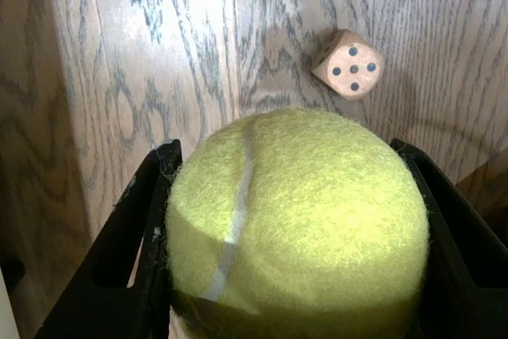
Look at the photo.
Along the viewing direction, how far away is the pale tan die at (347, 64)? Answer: About 14.5 in.
